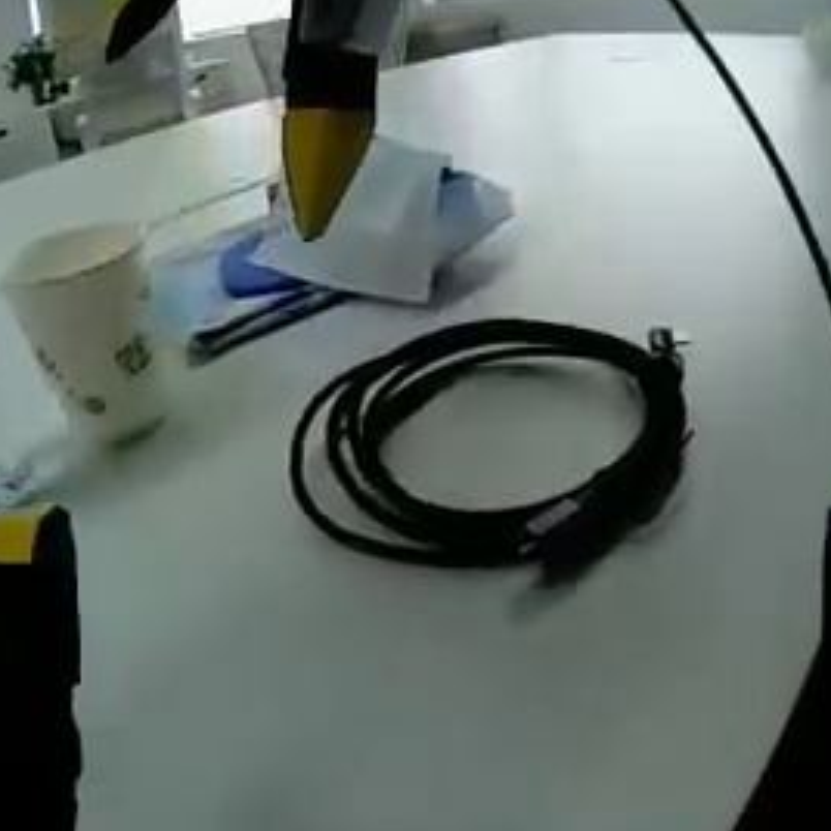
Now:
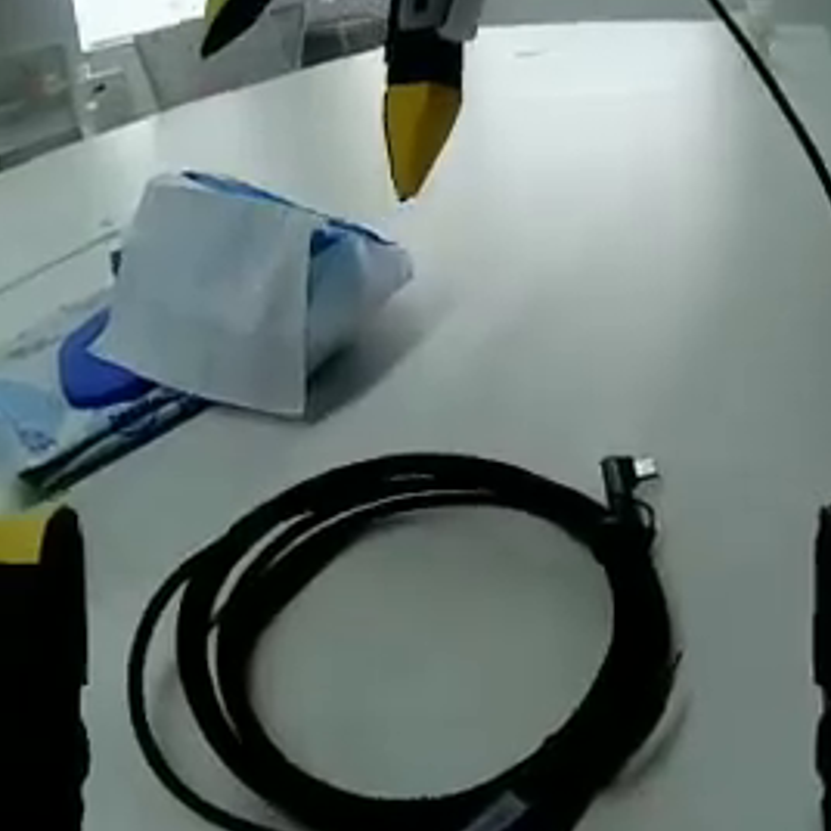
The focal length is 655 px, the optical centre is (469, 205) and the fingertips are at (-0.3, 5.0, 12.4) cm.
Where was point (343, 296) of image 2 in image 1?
[463, 219]
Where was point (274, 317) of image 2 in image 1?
[409, 230]
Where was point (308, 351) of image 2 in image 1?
[434, 256]
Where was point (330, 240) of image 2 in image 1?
[455, 175]
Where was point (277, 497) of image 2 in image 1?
[408, 345]
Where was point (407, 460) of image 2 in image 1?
[501, 324]
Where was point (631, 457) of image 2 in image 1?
[671, 329]
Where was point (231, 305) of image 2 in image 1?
[375, 221]
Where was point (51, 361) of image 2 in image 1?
[212, 266]
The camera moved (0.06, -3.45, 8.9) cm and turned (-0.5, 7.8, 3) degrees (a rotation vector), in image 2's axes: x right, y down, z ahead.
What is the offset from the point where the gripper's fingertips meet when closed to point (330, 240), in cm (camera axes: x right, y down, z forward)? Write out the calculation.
Same point in image 1: (455, 175)
Lens distortion: small
With the camera's turn undone = (455, 175) rotated by (0.5, -7.8, -3) degrees = (363, 172)
Disparity in y = 172 − 240 = -68 px
Pixels from centre = 172 − 205 = -33 px
Depth = (focal length × move down − pixels from centre × move ahead) / disparity = (655 × (-3.45) − (-33) × 8.9) / (-68) = (-2259.75 − (-293.7)) / (-68) = -1966.05 / (-68) = 28.9 cm
Right of the camera = (x − centre x) × depth / focal length = (330 − 469) × 28.9 / 655 = -6.1 cm
Down from the camera = (y − centre y) × depth / focal length = (240 − 205) × 28.9 / 655 = 1.5 cm
Offset = (right, down, depth) − fingertips = (-6.1, 1.5, 28.9) − (-0.3, 5.0, 12.4) = (-5.8, -3.5, 16.5) cm
Between the fingers? no
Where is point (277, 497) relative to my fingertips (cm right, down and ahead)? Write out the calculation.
Same point in image 1: (408, 345)
Lens distortion: too large to triangulate
Estimated depth ≈ 19.6 cm
Right of the camera ≈ -6.4 cm
Down from the camera ≈ 9.7 cm
Offset = (right, down, depth) − fingertips = (-6.4, 9.7, 19.6) − (-0.3, 5.0, 12.4) = (-6.1, 4.7, 7.2) cm
Between the fingers? no
